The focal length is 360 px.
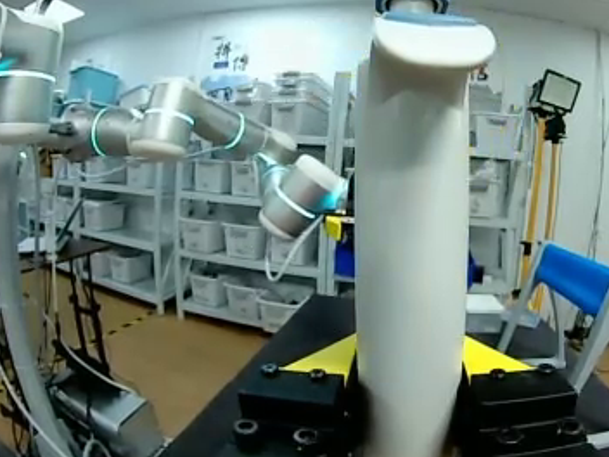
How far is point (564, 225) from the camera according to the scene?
7.372 feet

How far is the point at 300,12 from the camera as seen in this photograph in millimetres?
2749

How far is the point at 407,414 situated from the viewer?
7.2cm

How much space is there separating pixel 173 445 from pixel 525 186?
2102 mm

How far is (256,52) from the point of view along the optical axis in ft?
9.479

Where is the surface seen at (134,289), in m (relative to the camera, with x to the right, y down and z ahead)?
(-1.495, 0.523, 2.870)

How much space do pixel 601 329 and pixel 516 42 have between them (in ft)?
9.176

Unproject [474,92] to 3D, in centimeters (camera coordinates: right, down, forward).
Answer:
(123.0, -102.6, 236.9)

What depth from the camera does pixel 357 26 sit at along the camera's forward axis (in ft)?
8.572

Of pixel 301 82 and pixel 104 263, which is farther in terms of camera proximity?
pixel 104 263

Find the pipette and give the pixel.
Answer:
[412, 269]

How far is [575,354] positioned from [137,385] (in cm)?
199.7

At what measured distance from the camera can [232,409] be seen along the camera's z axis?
0.528 metres

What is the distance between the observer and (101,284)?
3209mm

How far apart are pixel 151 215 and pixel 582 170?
148.35 inches

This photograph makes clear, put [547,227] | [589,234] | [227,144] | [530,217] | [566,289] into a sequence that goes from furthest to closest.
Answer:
[589,234] > [547,227] > [530,217] > [227,144] > [566,289]

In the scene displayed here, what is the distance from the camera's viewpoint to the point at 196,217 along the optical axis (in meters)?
3.057

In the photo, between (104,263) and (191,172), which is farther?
(104,263)
